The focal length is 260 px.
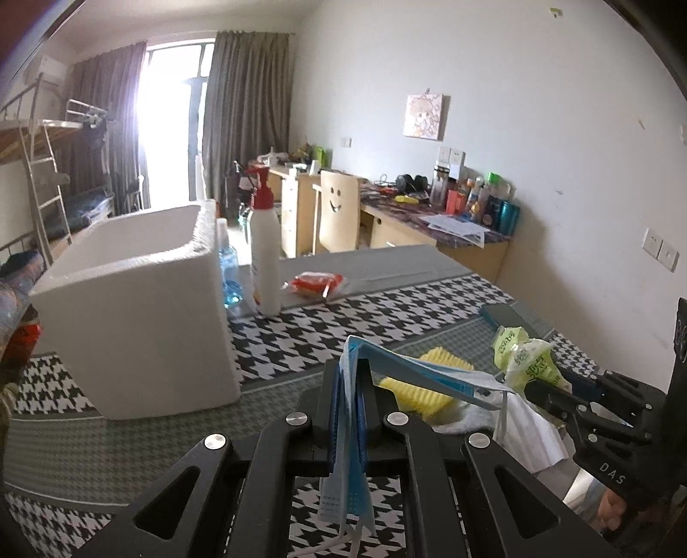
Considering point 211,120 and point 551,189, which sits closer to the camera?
point 551,189

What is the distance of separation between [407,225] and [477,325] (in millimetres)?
548

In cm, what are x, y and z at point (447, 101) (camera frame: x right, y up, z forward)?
(58.0, 111.7, 109.9)

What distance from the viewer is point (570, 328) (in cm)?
84.7

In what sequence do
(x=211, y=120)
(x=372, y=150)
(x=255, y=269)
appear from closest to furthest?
(x=255, y=269) < (x=372, y=150) < (x=211, y=120)

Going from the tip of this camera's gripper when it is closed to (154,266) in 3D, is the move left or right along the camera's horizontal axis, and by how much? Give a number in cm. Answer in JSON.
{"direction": "left", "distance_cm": 12.2}

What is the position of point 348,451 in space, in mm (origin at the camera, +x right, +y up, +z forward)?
(1, -54, 83)

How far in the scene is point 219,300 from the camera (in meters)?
0.182

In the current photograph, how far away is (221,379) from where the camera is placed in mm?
213

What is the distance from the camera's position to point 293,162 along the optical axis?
8.355 ft

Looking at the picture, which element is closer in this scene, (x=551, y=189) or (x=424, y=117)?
(x=551, y=189)

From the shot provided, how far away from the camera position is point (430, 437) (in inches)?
2.61

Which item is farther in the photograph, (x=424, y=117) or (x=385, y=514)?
(x=424, y=117)

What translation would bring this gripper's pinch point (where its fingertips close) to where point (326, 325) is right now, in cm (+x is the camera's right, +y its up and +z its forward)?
(-2.5, -0.2, 23.4)

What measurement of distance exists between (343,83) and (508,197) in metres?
1.885

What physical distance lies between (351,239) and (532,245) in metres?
0.849

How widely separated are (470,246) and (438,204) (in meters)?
0.493

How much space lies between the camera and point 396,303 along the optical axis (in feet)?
1.420

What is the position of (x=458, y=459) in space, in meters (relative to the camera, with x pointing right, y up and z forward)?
(0.032, -0.045, 0.060)

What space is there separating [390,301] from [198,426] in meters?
0.336

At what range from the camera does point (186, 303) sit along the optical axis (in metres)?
0.161

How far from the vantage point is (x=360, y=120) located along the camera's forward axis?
1.802 meters

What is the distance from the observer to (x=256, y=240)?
31.3 centimetres

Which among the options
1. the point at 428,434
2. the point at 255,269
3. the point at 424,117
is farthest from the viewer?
the point at 424,117

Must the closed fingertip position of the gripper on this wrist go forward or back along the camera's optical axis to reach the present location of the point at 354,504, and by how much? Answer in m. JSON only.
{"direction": "back", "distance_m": 0.054}

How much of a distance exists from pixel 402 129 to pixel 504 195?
862 mm

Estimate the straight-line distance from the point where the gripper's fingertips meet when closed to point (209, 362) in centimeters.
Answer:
13.3
